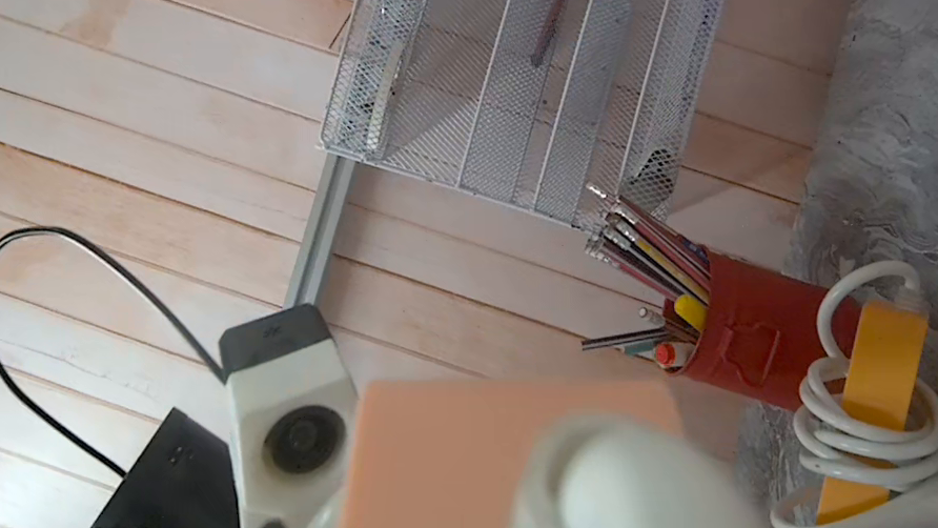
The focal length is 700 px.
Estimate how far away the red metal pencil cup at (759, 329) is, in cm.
47.0
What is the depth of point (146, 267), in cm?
73.0
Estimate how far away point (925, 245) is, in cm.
45.9
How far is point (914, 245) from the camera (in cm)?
47.1
